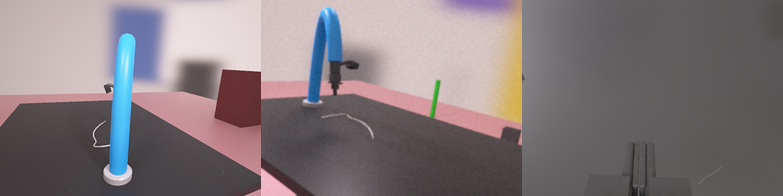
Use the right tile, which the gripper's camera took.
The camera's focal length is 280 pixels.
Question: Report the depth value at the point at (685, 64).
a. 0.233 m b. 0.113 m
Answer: a

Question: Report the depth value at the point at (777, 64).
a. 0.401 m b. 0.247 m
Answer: b

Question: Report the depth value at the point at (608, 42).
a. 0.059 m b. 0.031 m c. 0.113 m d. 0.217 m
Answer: d

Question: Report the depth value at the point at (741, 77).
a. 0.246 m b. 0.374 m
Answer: a

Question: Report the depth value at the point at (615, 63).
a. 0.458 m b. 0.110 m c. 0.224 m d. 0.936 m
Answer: c

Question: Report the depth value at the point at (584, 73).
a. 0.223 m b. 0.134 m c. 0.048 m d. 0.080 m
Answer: a

